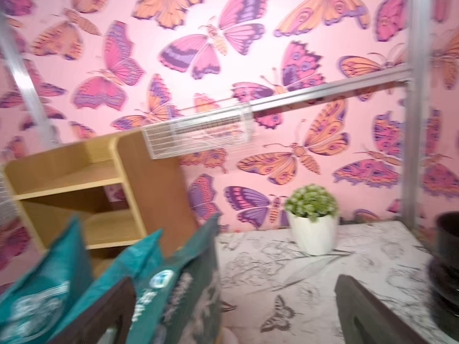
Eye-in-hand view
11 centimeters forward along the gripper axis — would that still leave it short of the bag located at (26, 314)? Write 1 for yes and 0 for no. 0
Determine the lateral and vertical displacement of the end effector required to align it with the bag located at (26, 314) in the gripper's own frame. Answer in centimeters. Go 23.5 centimeters left and 14.8 centimeters down.
